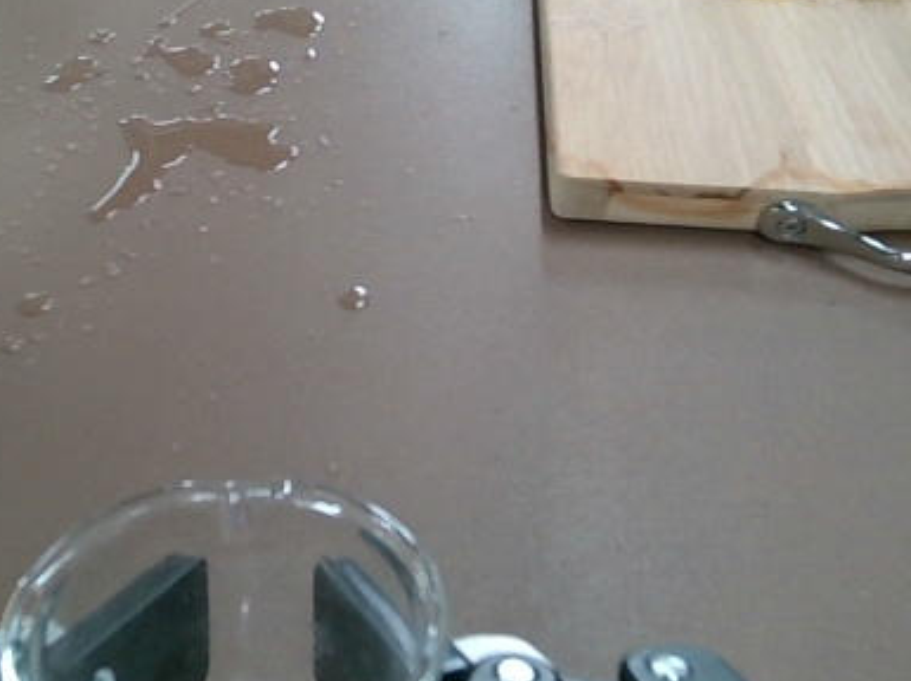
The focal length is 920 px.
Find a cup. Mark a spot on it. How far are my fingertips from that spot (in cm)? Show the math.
Where the fingertips would meet: at (269, 590), depth ≈ 16.4 cm
Cup: at (225, 644), depth ≈ 14.5 cm
Ahead = object depth - fingertip depth = 14.5 - 16.4 = -1.9 cm
Right of the fingertips ≈ -0.6 cm
Down from the fingertips ≈ 0.2 cm
Total distance = sqrt(ahead^2 + right^2 + down^2) = sqrt((-1.9)^2 + (-0.6)^2 + 0.2^2) = 2.0 cm
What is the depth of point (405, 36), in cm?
36.7
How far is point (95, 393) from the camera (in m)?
0.243
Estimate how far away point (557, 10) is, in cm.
33.9
